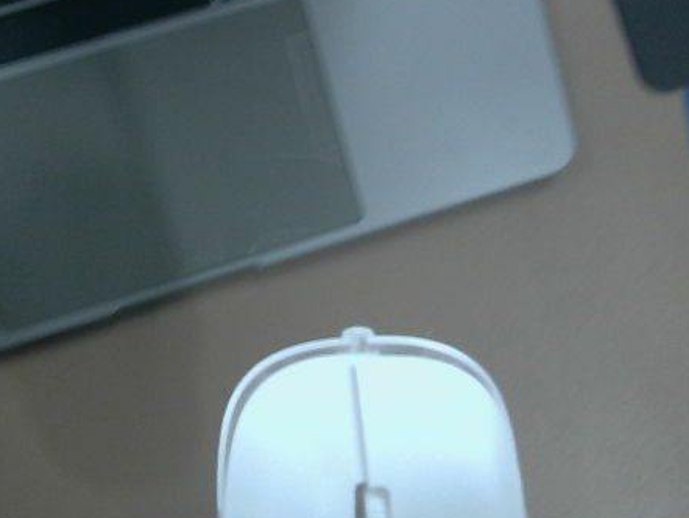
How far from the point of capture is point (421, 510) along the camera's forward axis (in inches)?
5.79

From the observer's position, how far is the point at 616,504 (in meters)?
0.302

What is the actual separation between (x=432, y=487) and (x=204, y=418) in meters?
0.150

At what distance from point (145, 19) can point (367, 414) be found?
17.7 cm

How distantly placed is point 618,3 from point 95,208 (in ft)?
0.700

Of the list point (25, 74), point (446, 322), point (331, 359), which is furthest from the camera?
point (446, 322)

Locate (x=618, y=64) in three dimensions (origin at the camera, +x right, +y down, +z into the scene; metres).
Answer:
(0.106, -0.076, 0.282)

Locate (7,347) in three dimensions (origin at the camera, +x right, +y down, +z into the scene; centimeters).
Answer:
(-12.4, 3.2, 26.5)

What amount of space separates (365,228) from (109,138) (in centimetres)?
10.0

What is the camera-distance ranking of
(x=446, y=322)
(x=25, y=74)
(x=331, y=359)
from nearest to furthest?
(x=331, y=359) → (x=25, y=74) → (x=446, y=322)

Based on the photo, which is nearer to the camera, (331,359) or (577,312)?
(331,359)

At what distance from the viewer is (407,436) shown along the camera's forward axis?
0.477 feet

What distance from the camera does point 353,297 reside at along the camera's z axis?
0.919 ft

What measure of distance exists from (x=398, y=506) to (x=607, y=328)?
0.176m

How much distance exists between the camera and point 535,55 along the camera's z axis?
27.1 centimetres

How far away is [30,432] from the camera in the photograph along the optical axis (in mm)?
271

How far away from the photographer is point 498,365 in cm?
29.0

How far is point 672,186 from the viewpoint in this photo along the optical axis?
0.951ft

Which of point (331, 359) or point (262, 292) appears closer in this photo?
point (331, 359)

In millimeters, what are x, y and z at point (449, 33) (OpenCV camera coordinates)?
(39, -84, 266)

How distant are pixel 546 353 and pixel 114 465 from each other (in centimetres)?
17.3

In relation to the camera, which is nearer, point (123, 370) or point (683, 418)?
point (123, 370)

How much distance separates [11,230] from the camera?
0.259m
